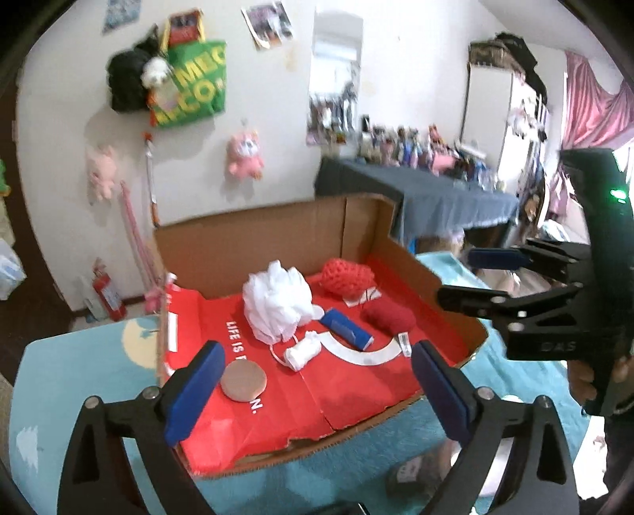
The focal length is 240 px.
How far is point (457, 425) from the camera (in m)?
0.061
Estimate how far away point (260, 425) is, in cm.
21.2
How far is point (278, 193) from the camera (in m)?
1.277
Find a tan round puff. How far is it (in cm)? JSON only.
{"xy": [243, 382], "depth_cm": 24.2}
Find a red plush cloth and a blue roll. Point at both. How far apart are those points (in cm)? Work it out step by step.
Red plush cloth: at (390, 319), depth ≈ 31.5 cm
Blue roll: at (347, 329), depth ≈ 30.9 cm
Difference in the image plane ≈ 6.2 cm
Depth difference = 31.5 − 30.9 = 0.6 cm
Distance = √(difference in the image plane² + depth difference²) = √(6.2² + 0.6²) = 6.2 cm
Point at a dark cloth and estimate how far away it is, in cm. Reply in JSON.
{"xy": [436, 194], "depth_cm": 82.6}
